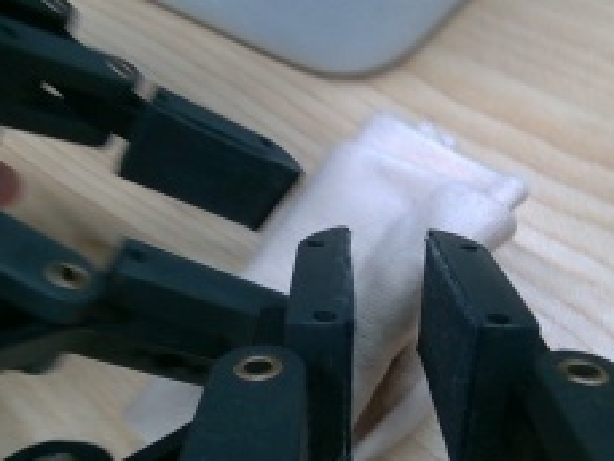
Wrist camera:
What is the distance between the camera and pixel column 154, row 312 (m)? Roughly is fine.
Roughly 0.08 m.

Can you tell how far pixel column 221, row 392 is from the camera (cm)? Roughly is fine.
Roughly 6 cm.

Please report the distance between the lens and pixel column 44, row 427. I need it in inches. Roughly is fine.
Roughly 6 in.

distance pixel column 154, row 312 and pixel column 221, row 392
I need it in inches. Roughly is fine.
Roughly 1 in.

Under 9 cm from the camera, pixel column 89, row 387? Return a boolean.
False

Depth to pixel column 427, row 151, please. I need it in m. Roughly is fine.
Roughly 0.12 m.

